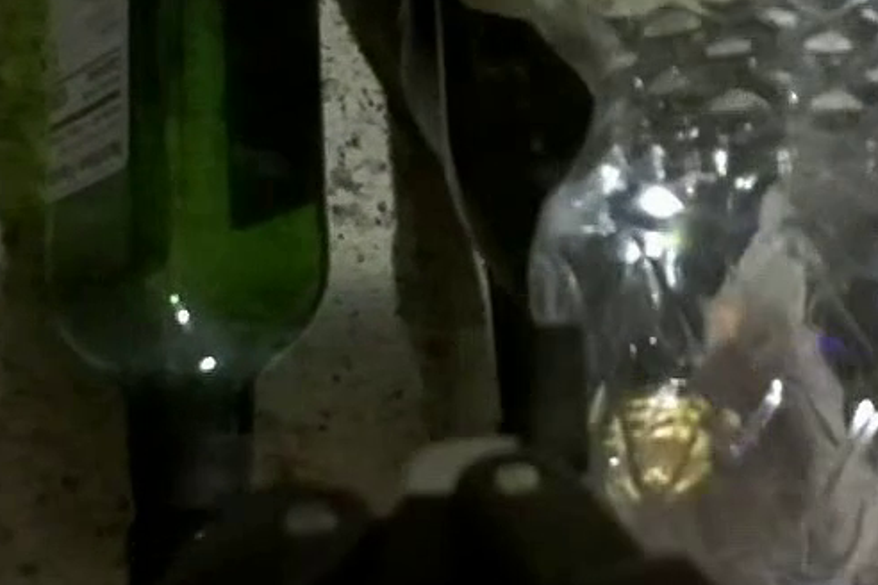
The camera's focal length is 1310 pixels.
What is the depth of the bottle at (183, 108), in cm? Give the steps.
Real size ≈ 6.9 cm
Edges: (50, 108), (320, 108)
Apparent size = 320 − 50 = 270 px
Depth = focal length × real size / apparent size = 1310 × 6.9 / 270 = 33.5 cm
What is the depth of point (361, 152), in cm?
43.7
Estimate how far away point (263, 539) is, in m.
0.112
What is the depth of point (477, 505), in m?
0.120
